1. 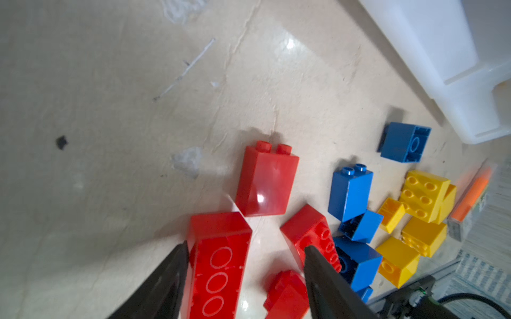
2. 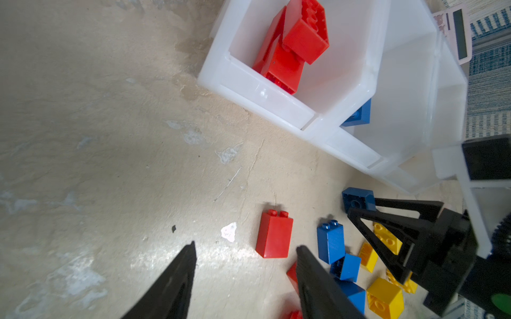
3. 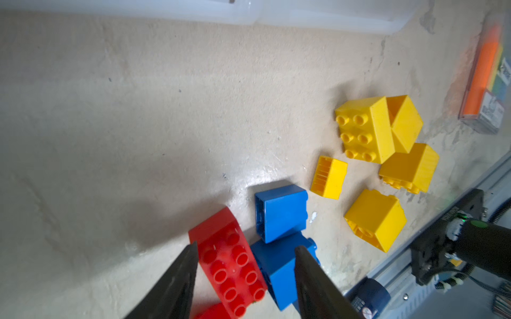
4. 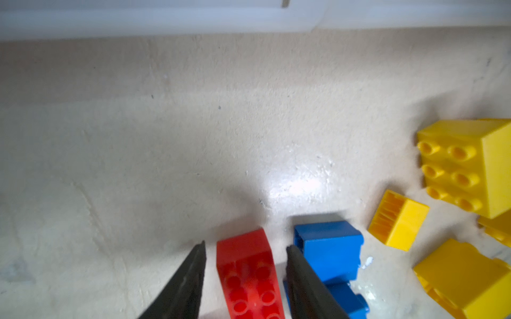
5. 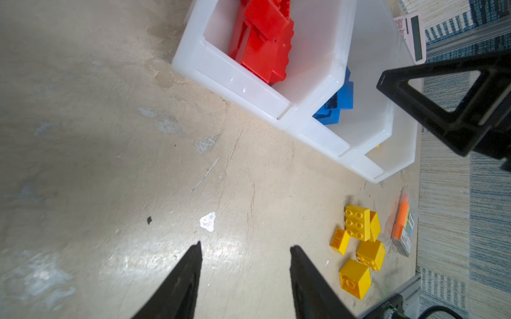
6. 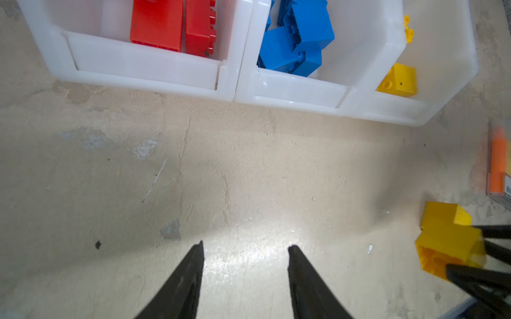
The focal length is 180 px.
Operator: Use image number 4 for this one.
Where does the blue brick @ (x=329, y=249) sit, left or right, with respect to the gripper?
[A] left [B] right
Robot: B
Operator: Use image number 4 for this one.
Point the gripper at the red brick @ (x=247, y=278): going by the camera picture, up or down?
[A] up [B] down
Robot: B
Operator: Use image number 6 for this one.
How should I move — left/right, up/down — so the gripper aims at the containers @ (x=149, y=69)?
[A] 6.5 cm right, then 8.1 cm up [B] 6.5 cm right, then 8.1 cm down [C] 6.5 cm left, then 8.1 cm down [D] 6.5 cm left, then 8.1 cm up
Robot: D
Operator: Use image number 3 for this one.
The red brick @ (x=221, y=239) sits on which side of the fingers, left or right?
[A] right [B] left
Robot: B
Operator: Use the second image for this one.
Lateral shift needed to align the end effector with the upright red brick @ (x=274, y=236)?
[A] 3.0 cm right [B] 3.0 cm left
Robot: A
